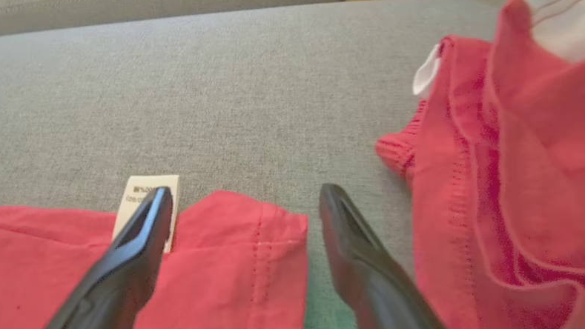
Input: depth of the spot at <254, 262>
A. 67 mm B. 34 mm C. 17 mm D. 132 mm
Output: D
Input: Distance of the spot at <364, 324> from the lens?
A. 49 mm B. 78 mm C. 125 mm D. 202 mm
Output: B
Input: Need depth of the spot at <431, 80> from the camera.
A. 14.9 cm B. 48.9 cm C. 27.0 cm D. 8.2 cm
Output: A
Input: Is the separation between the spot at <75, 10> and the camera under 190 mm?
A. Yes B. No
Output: B
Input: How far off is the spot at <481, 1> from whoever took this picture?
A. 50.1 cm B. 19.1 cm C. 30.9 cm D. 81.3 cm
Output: C
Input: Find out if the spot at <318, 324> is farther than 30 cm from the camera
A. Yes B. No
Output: B
